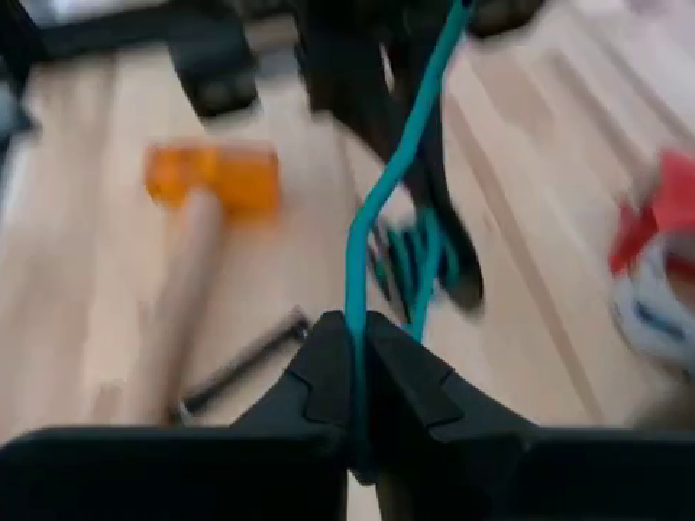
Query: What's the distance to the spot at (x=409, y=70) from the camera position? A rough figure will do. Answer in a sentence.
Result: The spot at (x=409, y=70) lies at roughly 8 inches from the camera.
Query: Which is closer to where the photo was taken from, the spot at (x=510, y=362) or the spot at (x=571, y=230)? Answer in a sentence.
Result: Of the spot at (x=510, y=362) and the spot at (x=571, y=230), the one in front from the camera's view is the spot at (x=510, y=362).
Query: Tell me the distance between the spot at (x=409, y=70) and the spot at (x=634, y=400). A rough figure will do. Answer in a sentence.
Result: The segment joining the spot at (x=409, y=70) and the spot at (x=634, y=400) has a length of 9 inches.
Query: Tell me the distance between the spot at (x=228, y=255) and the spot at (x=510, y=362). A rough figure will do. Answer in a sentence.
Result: The spot at (x=228, y=255) and the spot at (x=510, y=362) sit about 8 inches from each other.
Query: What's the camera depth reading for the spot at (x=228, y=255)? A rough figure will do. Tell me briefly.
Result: The spot at (x=228, y=255) sits 14 inches from the camera.
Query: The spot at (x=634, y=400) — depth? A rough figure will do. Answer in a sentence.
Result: From the viewpoint of this photo, the spot at (x=634, y=400) is 11 inches away.
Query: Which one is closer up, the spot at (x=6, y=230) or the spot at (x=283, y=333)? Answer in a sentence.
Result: Between the spot at (x=6, y=230) and the spot at (x=283, y=333), the one more in the foreground is the spot at (x=283, y=333).
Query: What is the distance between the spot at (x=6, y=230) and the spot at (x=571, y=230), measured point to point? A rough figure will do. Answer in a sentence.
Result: A straight line from the spot at (x=6, y=230) to the spot at (x=571, y=230) would be 18 inches long.
